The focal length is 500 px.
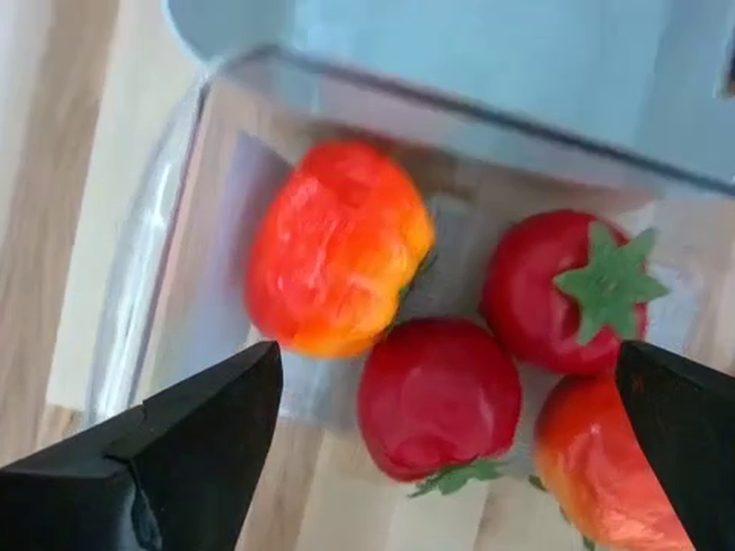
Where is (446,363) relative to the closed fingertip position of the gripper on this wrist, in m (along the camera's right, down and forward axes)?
(0.010, 0.011, 0.067)

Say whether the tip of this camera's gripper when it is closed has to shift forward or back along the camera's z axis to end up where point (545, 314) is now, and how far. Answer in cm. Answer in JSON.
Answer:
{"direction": "forward", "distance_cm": 6.2}

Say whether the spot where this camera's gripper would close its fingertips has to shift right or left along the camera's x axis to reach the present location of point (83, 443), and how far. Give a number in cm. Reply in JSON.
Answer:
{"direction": "left", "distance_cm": 5.5}

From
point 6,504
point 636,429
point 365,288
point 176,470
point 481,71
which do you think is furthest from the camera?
point 481,71

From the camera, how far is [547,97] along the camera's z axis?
0.227m

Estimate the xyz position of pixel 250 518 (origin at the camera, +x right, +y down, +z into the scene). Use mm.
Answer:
(-58, 121, 248)

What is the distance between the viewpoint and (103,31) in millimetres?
229

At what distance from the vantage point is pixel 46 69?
230 millimetres

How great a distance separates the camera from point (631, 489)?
0.545 ft

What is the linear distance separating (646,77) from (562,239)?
11.5 cm

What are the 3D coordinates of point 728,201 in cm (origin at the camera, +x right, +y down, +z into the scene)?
(17.9, -3.7, 23.1)

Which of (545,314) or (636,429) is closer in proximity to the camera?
(636,429)

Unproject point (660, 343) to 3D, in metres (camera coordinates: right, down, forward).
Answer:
(0.148, 0.034, 0.238)

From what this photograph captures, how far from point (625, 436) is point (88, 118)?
0.260 m

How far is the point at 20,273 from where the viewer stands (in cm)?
23.8

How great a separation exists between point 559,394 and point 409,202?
10.1 centimetres

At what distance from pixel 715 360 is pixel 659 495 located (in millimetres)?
112

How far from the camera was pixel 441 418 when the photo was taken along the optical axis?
0.559 ft

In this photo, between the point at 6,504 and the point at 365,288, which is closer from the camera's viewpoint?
the point at 6,504

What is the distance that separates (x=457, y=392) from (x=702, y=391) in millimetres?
100

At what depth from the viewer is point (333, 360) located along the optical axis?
240mm

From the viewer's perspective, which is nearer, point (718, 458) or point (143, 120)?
point (718, 458)

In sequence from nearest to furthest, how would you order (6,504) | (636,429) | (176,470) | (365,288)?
(6,504) < (176,470) < (636,429) < (365,288)

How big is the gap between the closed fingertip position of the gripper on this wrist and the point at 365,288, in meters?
0.061

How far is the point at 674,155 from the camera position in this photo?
0.189m

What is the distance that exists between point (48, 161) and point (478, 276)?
0.668 ft

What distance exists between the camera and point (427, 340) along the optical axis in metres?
0.182
